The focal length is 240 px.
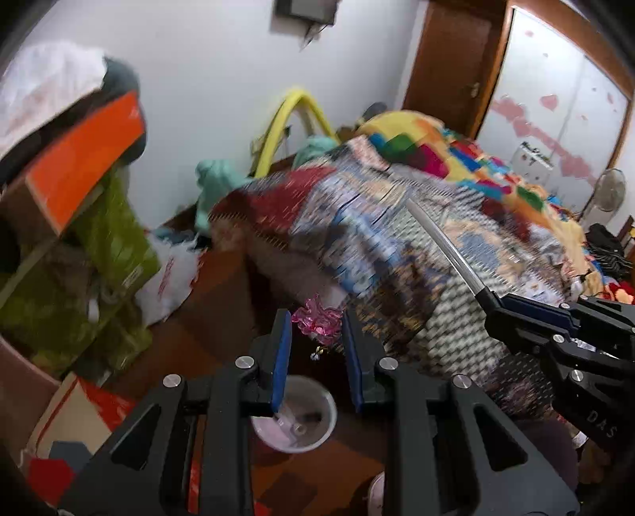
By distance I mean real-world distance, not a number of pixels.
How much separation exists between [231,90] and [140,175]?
0.53 m

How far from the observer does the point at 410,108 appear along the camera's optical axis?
96.75 inches

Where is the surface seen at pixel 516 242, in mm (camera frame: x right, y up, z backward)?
(574, 39, -533)

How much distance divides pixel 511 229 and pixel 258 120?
47.72 inches

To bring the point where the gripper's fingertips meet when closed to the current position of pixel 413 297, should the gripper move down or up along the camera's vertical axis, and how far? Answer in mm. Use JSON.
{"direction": "down", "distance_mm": 39}

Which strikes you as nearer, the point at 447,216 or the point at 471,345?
the point at 471,345

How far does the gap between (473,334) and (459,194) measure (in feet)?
1.63

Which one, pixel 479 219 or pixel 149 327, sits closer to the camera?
pixel 479 219

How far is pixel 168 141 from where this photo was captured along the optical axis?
74.1cm

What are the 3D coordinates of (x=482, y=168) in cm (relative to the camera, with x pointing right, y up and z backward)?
(67.0, 35.9, -78.6)

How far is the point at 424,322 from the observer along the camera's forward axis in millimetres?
393

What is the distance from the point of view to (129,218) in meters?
0.37

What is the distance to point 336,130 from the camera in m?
1.77

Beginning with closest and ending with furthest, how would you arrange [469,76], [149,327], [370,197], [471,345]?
1. [471,345]
2. [370,197]
3. [149,327]
4. [469,76]

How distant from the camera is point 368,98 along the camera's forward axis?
1.91 meters

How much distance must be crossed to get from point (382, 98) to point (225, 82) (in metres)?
1.97

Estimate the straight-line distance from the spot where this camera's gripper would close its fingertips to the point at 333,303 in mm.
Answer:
281

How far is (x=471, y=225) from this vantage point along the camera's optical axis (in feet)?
1.79

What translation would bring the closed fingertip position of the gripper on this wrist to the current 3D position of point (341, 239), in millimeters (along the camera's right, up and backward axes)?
(39, 62, -278)

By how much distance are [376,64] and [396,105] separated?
1032 mm

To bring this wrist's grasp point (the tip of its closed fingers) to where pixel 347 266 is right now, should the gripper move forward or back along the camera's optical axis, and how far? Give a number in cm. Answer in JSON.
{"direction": "forward", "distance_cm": 26.8}

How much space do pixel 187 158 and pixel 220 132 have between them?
0.20 m

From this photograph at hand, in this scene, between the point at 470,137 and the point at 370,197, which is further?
the point at 470,137

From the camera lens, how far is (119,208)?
0.34 m

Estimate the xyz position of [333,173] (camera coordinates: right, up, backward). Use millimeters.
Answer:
(33, 174, -493)

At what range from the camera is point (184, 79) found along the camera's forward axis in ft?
2.06

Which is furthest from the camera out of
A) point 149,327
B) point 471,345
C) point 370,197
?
point 149,327
